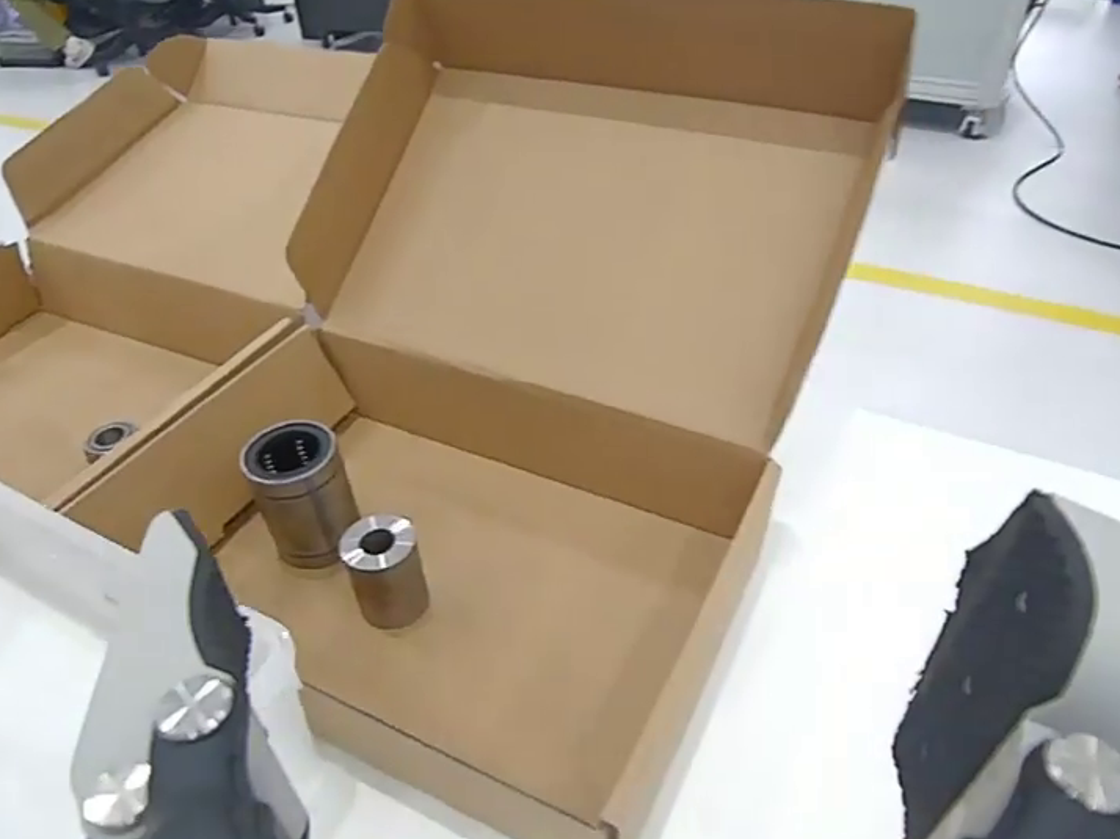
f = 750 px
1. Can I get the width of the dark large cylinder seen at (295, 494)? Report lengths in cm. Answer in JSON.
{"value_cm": 4.7}
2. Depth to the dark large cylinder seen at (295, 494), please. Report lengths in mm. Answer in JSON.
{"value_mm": 392}
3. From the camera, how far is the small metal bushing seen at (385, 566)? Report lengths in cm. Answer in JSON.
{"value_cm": 37.3}
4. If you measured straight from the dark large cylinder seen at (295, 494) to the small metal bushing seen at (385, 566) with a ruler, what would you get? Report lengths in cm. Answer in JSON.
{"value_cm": 6.6}
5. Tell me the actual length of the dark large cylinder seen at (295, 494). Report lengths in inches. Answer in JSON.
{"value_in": 3.3}
